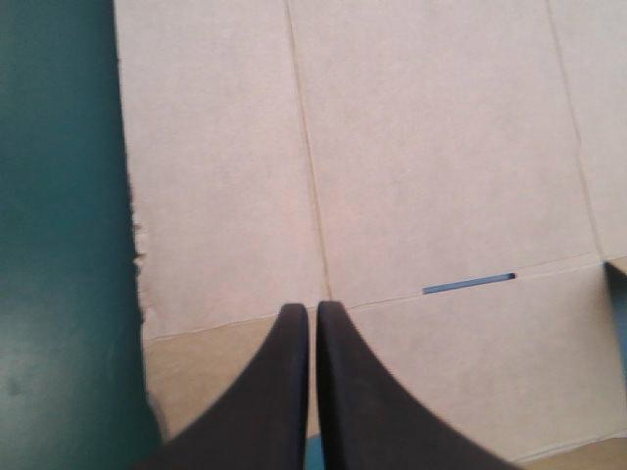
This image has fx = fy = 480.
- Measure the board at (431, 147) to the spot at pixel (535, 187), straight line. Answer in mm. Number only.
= 75
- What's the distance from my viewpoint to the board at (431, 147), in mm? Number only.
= 307
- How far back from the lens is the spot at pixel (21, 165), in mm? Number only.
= 261
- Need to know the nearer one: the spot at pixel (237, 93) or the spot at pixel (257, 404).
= spot at pixel (257, 404)
